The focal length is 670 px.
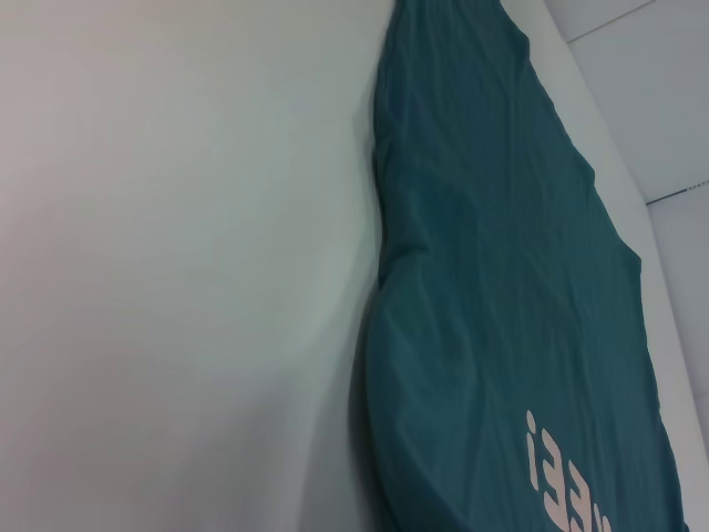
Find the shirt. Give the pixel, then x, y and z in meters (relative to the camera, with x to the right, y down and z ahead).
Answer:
(499,277), at (0.094, 0.004, 0.418)

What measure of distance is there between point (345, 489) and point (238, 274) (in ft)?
0.264

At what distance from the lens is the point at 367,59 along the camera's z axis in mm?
359

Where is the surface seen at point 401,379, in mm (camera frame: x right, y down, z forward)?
(21, 42, 257)

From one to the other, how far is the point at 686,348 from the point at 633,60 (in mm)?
444

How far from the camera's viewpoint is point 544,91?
705 millimetres

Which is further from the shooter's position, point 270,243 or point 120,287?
point 270,243

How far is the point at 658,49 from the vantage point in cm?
101.2

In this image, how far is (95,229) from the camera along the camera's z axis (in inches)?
6.80

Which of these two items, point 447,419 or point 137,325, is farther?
point 447,419

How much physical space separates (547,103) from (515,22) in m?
0.098

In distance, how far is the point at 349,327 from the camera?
26.1 centimetres

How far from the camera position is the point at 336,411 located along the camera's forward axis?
0.236 meters

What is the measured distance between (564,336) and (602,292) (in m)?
0.187

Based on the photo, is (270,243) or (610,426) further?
(610,426)

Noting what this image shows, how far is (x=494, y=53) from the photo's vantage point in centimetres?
58.2

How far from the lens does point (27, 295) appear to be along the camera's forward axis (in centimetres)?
15.1

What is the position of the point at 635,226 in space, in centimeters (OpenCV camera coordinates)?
(43.2, -6.6, 102.0)
